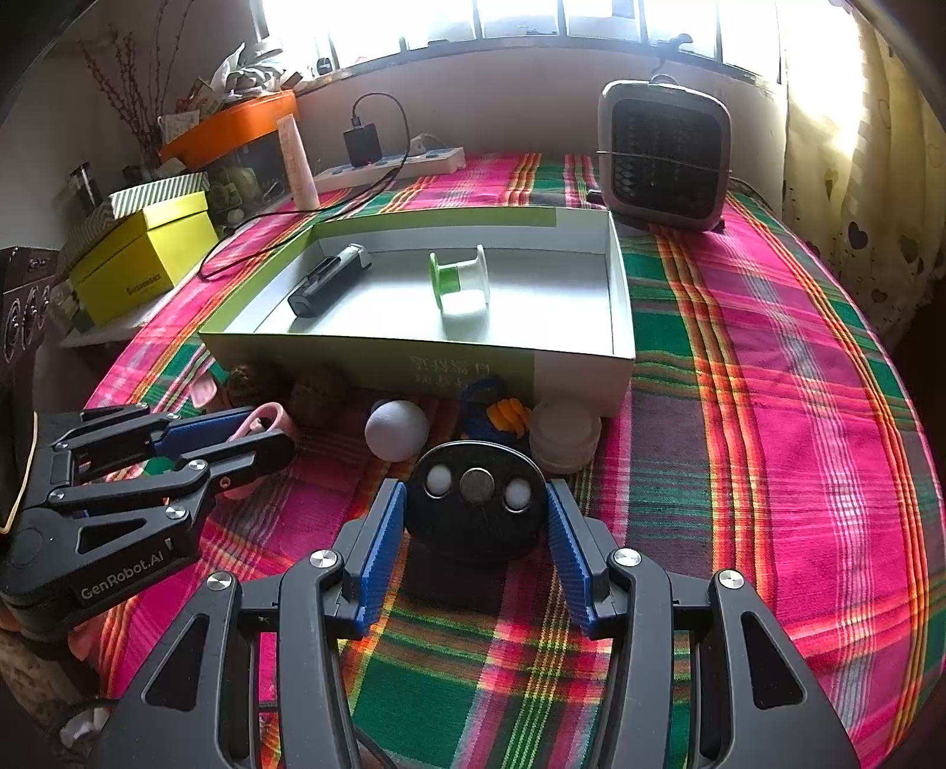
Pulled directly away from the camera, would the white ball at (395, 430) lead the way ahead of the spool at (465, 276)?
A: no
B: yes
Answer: A
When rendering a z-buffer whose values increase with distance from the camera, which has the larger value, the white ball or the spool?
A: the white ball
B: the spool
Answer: B
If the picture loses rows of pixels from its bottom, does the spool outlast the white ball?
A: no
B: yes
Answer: B
